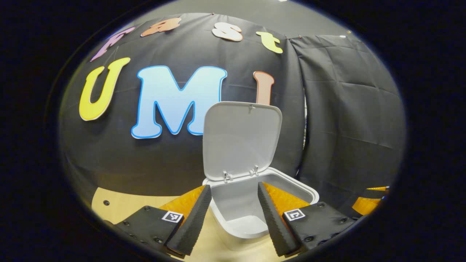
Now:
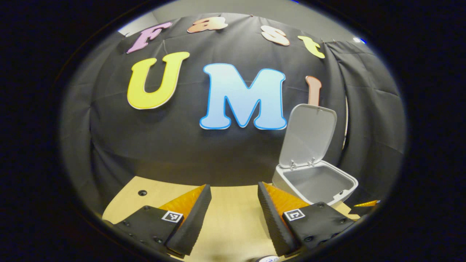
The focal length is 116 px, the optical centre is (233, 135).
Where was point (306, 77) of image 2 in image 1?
[254, 72]
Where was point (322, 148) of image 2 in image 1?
[268, 153]
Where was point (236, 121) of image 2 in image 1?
[167, 128]
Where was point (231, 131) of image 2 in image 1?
[165, 139]
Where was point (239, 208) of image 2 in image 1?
hidden
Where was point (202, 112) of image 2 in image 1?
[134, 120]
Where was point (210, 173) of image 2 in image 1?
[154, 184]
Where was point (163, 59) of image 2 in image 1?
[108, 66]
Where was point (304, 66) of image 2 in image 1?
[253, 61]
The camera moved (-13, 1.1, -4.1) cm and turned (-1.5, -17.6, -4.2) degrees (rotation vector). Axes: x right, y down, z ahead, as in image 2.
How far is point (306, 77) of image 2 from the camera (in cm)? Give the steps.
Same point in image 1: (254, 72)
Lens distortion: too large to triangulate
Depth ≈ 50.9 cm
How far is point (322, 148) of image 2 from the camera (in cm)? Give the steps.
Same point in image 1: (268, 153)
Lens distortion: too large to triangulate
Depth ≈ 31.7 cm
